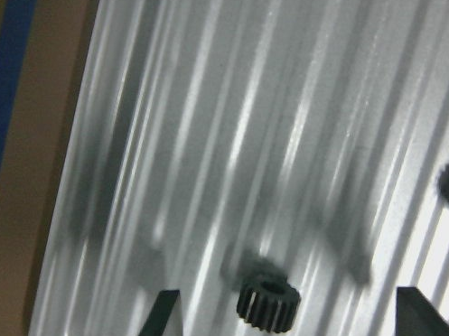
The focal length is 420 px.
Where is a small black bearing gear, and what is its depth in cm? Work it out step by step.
Pixel: (268, 302)
Opposite edges: (239, 293), (295, 311)
Size in the image = √((295 − 239)² + (311 − 293)²) = 59 px
Physical size ≈ 2.1 cm
Distance from the camera = focal length × physical size / size in the image = 420 × 2.1 / 59 = 14.9 cm
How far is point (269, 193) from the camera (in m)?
0.157
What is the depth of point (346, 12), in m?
0.149
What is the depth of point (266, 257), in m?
0.160
